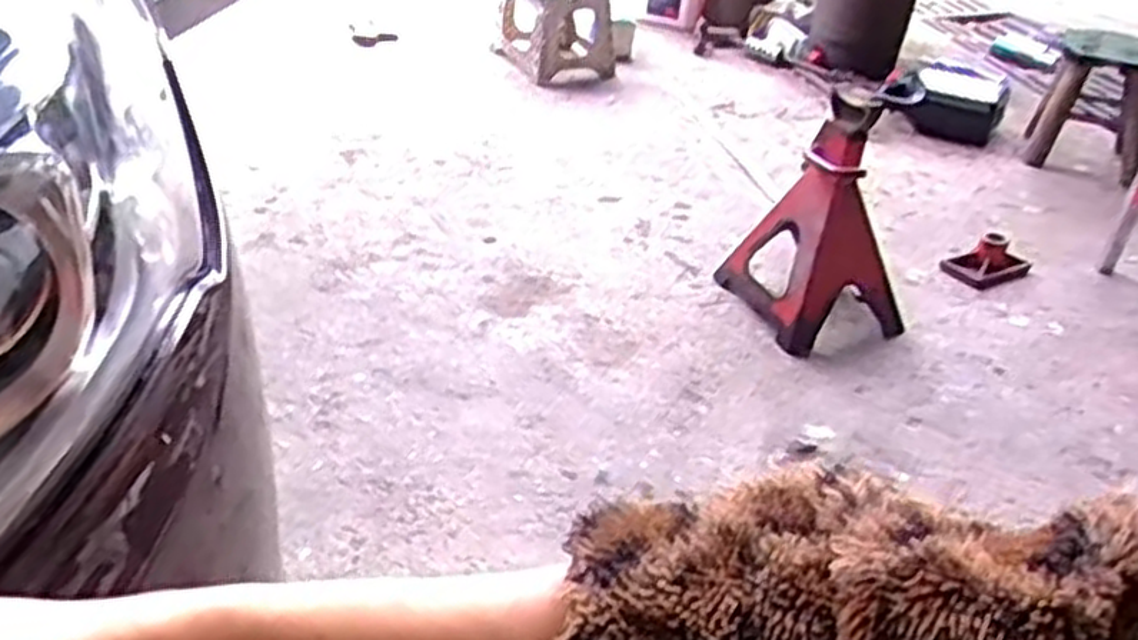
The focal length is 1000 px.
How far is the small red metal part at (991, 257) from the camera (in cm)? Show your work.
Edge pixels: (949, 275), (1009, 239)
Physical span ≈ 12.7 cm
Span in pixels = sqrt((1009 - 949)^2 + (275 - 239)^2) = 70 px
Distance = focal length * physical span / span in pixels = 1000 * 12.7 / 70 = 181.4 cm
